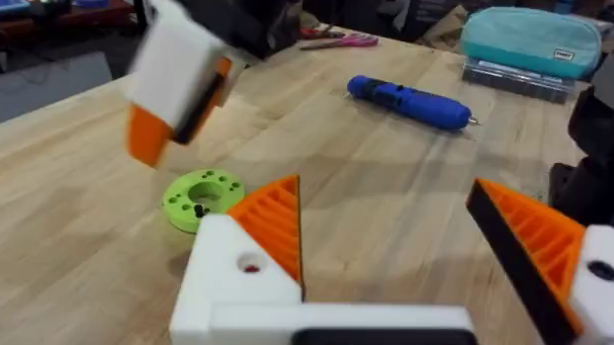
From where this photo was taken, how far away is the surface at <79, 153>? It's about 47.8 centimeters away.
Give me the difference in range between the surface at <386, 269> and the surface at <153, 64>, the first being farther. About 12.3 centimeters.
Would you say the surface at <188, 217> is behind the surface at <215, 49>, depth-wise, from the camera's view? Yes.
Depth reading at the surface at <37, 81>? It's roughly 130.4 centimeters from the lens.
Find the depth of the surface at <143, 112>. Roughly 24.7 centimeters.
